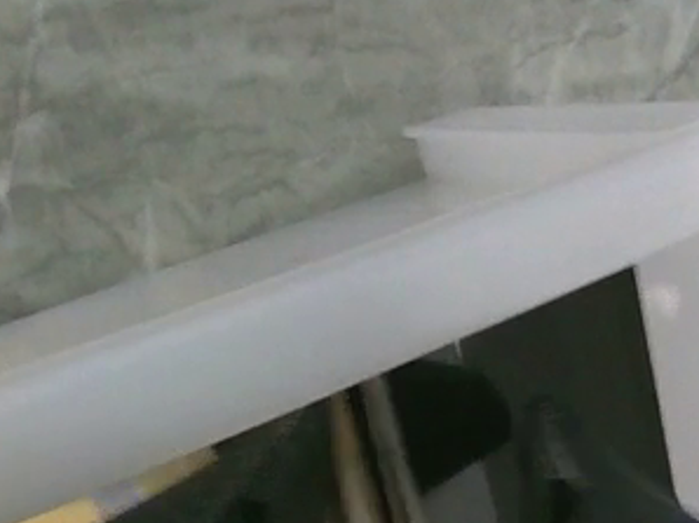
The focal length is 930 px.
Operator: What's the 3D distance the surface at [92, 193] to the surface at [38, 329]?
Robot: ~2.3 cm
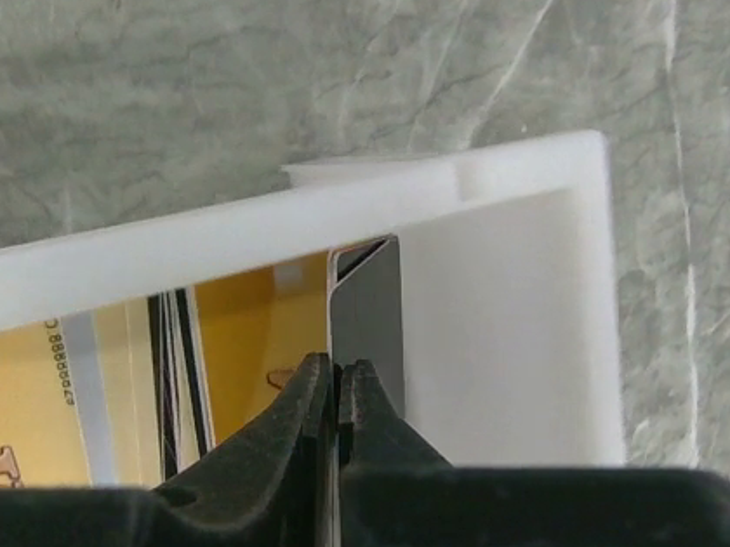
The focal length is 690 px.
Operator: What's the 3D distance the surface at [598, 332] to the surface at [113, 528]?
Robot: ~12.9 cm
